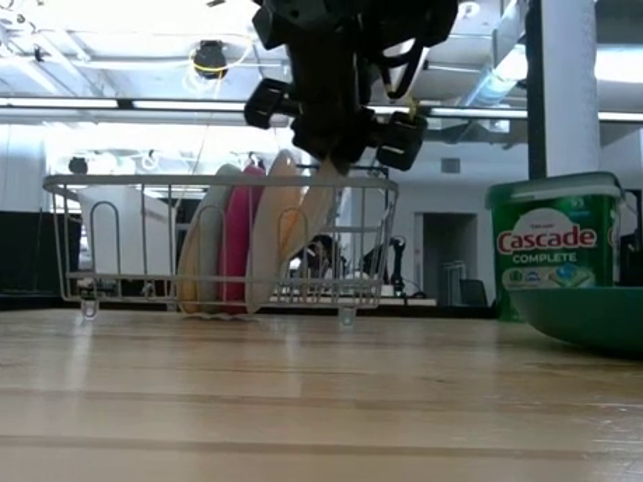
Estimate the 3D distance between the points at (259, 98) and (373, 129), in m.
0.122
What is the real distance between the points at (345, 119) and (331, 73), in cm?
5.9
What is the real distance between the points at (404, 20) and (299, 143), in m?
0.161
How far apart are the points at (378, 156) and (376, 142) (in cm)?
1.3
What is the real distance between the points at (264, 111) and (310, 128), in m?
0.056
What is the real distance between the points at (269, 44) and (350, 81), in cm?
8.2
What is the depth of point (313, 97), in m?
0.395
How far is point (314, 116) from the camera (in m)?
0.419
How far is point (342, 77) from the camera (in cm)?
37.9
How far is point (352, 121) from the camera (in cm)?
43.0
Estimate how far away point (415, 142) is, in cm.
41.2
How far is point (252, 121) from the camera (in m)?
0.472
